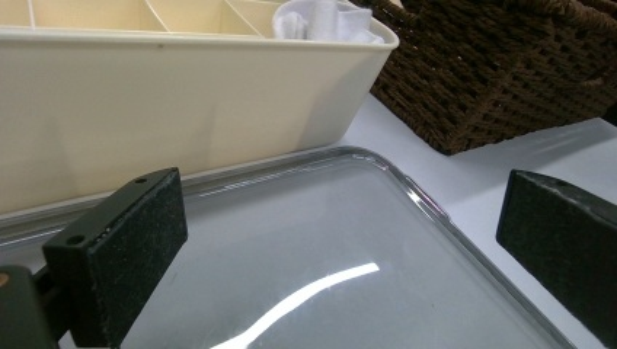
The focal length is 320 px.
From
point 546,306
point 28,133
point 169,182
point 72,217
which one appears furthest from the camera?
point 546,306

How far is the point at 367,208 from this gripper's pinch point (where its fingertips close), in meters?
0.082

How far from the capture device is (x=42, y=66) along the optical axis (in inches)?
3.72

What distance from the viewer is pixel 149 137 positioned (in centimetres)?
13.4

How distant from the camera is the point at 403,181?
0.703ft

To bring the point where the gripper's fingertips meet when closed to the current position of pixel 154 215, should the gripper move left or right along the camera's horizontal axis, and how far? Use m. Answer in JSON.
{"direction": "left", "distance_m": 0.047}

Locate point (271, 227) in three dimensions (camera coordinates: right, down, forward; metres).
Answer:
(-0.018, 0.027, 0.159)

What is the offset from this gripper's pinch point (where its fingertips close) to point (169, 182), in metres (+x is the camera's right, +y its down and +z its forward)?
(-0.047, 0.000, -0.027)

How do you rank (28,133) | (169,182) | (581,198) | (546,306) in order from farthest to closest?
(546,306), (28,133), (169,182), (581,198)

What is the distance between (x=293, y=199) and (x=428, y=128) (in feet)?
0.482

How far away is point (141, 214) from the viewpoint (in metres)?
0.072

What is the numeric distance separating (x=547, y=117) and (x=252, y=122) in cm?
34.0

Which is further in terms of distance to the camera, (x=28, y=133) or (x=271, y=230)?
(x=271, y=230)

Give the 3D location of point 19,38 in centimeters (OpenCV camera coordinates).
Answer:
(-8.0, -3.8, 8.7)

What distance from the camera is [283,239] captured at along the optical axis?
15.6 centimetres

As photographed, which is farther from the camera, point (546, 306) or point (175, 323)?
point (546, 306)

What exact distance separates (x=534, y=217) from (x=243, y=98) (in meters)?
0.119

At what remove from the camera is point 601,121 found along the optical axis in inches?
17.71

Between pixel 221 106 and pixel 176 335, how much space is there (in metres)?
0.094

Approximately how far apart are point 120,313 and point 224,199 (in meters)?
0.099

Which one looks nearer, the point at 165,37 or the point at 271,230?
the point at 165,37

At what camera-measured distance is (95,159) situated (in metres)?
0.127

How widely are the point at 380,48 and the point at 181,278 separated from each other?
149mm

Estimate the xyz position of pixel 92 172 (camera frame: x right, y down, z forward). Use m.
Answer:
(-0.090, -0.001, 0.131)

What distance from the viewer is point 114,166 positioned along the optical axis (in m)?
0.135

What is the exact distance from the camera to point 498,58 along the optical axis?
20.8 cm

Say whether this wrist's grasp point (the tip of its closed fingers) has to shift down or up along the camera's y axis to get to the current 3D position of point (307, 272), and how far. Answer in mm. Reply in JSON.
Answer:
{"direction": "down", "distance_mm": 44}
